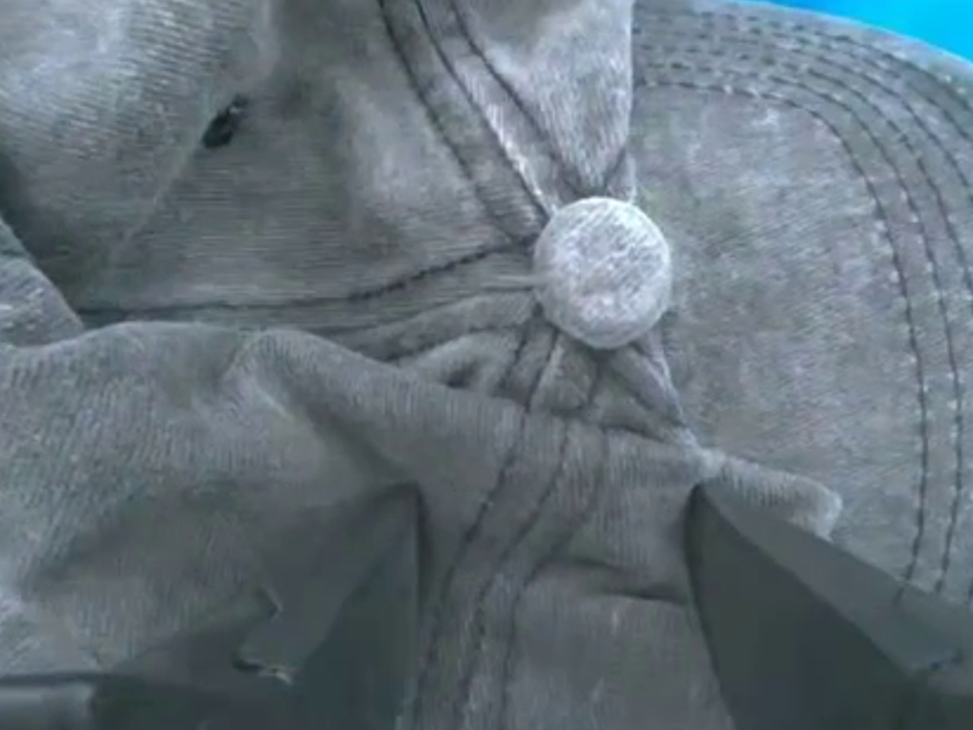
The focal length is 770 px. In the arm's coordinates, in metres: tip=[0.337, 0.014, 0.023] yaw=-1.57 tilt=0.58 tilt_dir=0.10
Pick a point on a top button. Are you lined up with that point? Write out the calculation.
Top button: at (603, 270)
Going straight down, the gripper lands at: (561, 519)
Offset right in the image: about 0.005 m
Offset up in the image: about 0.032 m
Image right, in the arm's axes = (cos(yaw), sin(yaw)) = (cos(-1.57), sin(-1.57)) = (0.001, -1.000)
Image up, in the arm's axes = (-sin(yaw), cos(yaw)) = (1.000, 0.001)
Move = offset right * image right + offset up * image up = 0.005 * (0.001, -1.000) + 0.032 * (1.000, 0.001) = (0.032, -0.005) m
Goal = tip + move = (0.337, 0.014) + (0.032, -0.005) = (0.369, 0.009) m
Length of the move = sqrt(0.032^2 + (-0.005)^2) = 0.032 m
Lined up (within 0.02 m)? 0.032 >= 0.02, so no
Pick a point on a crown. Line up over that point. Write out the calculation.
Crown: at (541, 468)
Going straight down, the gripper lands at: (561, 519)
Offset right in the image: about -0.003 m
Offset up in the image: about 0.006 m
Image right, in the arm's axes = (cos(yaw), sin(yaw)) = (cos(-1.57), sin(-1.57)) = (0.001, -1.000)
Image up, in the arm's axes = (-sin(yaw), cos(yaw)) = (1.000, 0.001)
Move = offset right * image right + offset up * image up = -0.003 * (0.001, -1.000) + 0.006 * (1.000, 0.001) = (0.006, 0.003) m
Goal = tip + move = (0.337, 0.014) + (0.006, 0.003) = (0.343, 0.017) m
Length of the move = sqrt(0.006^2 + 0.003^2) = 0.007 m
Lined up already (within 0.02 m)? 0.007 < 0.02, so yes
